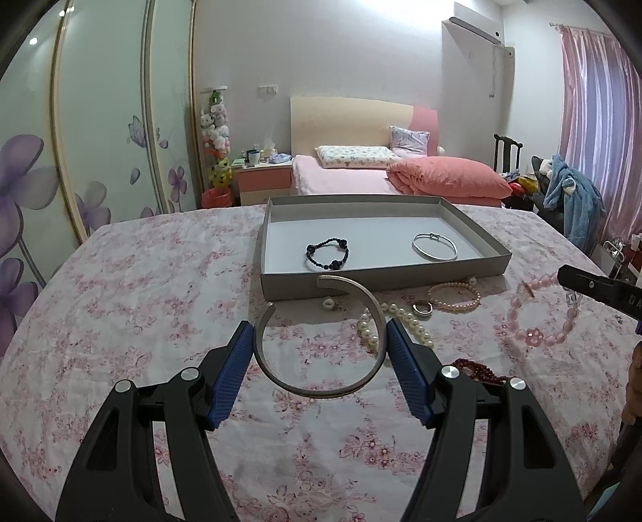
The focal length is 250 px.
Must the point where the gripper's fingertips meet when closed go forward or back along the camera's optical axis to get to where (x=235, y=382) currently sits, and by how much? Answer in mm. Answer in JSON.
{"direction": "back", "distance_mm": 48}

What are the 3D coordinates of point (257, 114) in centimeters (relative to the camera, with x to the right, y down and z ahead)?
(-55.2, -128.4, 185.5)

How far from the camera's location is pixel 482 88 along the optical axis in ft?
6.160

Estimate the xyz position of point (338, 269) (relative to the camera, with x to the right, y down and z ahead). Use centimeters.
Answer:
(2.1, 0.9, 28.5)

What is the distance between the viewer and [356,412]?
151 millimetres

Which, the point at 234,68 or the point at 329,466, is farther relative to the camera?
the point at 234,68

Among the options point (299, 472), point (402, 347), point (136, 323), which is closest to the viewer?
point (402, 347)

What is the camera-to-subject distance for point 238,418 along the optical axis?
0.468ft

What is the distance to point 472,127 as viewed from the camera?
2141mm

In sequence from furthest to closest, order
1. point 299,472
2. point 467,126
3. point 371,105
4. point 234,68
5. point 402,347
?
point 467,126 > point 371,105 > point 234,68 > point 299,472 > point 402,347

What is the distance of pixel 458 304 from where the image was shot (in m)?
0.240

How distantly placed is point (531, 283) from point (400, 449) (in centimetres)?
30.6

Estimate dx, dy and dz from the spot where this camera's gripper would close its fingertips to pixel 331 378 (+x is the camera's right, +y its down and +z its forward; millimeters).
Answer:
(9, 55, 45)

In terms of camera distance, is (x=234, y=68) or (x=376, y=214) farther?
(x=234, y=68)

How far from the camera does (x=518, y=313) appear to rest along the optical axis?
0.219 meters

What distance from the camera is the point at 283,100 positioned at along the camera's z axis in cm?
182.8

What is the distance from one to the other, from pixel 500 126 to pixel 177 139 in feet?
11.449

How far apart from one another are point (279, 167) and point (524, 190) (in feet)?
7.375

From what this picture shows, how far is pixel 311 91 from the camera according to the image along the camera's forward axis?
1.813m

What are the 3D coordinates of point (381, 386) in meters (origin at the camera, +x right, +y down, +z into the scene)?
(0.047, 0.096, 0.168)

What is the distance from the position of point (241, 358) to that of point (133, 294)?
0.800 ft

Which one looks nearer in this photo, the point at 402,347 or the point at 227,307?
the point at 402,347

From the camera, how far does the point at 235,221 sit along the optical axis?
1.294ft

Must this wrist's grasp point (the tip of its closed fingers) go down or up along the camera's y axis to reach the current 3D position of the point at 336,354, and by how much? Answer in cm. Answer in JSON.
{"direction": "down", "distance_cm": 4.2}

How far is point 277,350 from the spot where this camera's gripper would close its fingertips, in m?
0.085

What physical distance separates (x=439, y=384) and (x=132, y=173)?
1464 millimetres

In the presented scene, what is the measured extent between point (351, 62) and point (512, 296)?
233.6cm
